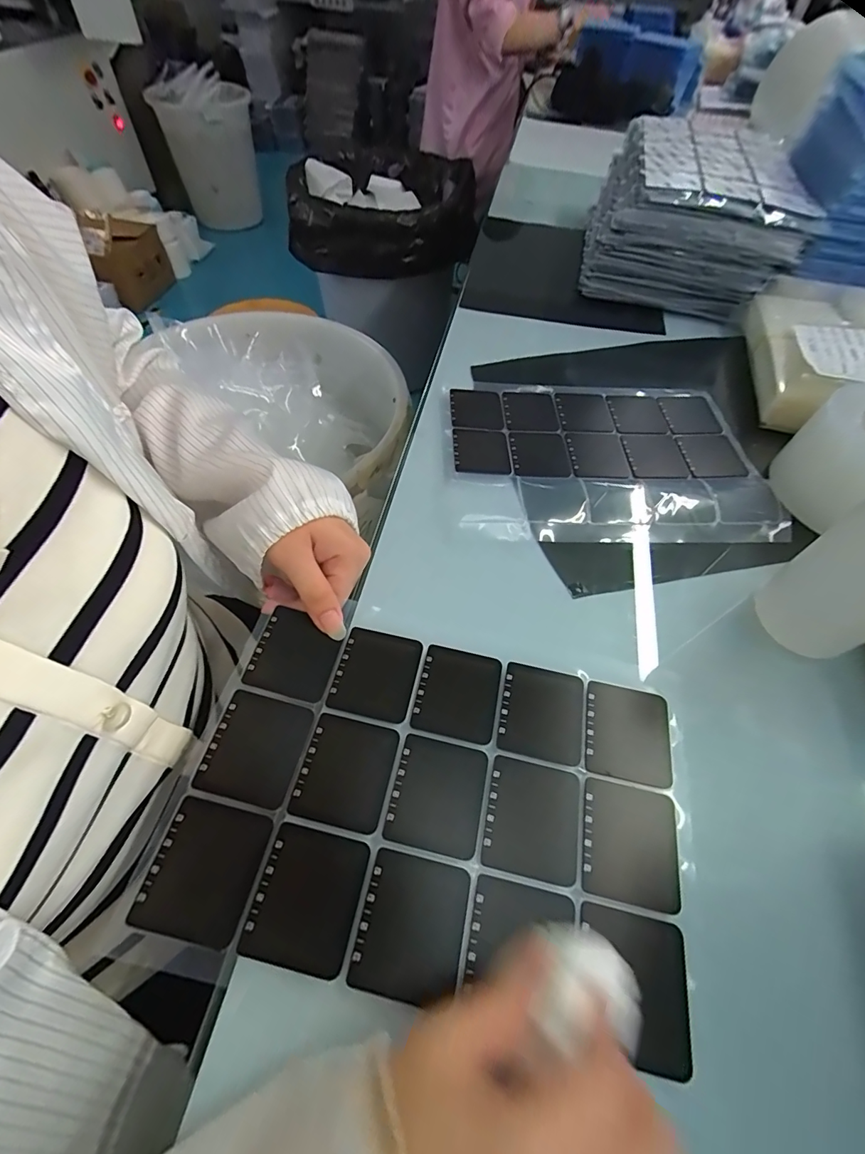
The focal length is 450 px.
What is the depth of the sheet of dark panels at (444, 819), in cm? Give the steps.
Edge pixels: (126, 918), (690, 1075)
Actual span ~ 32.3 cm
Span in pixels = sqrt((690 - 126)**2 + (1075 - 918)**2) = 585 px
Depth = focal length * actual span / span in pixels = 450 * 32.3 / 585 = 24.8 cm
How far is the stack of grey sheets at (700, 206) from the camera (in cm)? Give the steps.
Edge pixels: (589, 220), (823, 220)
Actual span ~ 29.0 cm
Span in pixels = 823 - 589 = 234 px
Depth = focal length * actual span / span in pixels = 450 * 29.0 / 234 = 55.8 cm
